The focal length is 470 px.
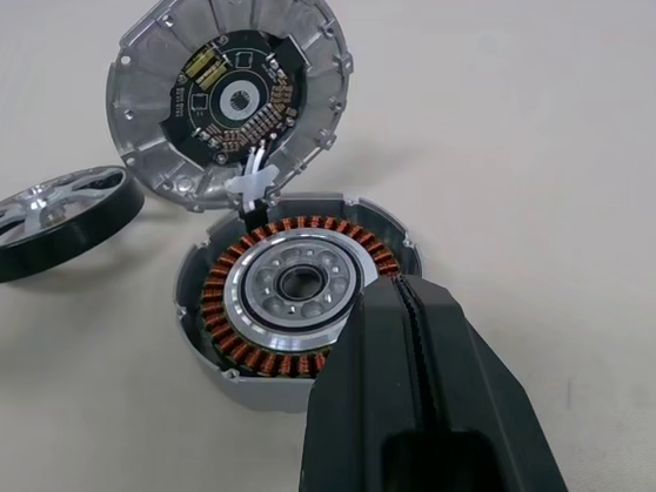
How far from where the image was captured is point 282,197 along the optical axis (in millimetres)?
200

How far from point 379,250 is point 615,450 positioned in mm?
97

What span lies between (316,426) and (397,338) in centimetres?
1.8

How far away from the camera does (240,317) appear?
0.16m

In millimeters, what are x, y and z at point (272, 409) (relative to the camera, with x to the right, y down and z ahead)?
(-19, 56, 159)

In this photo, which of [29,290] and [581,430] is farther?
[29,290]

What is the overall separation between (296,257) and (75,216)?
0.09 metres

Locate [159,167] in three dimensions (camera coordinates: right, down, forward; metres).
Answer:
(-0.060, -0.028, 0.166)

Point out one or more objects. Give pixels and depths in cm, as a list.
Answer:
- lid [231,86]: 16.5 cm

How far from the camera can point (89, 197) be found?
20.8cm

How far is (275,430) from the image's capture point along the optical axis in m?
0.15

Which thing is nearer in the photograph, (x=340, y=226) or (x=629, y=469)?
(x=629, y=469)

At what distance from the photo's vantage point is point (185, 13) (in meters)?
0.14

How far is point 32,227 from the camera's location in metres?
0.20

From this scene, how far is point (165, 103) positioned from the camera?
15.4 centimetres

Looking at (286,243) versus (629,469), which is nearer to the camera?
(629,469)

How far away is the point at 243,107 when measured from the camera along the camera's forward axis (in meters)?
0.17

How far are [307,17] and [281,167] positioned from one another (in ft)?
0.20
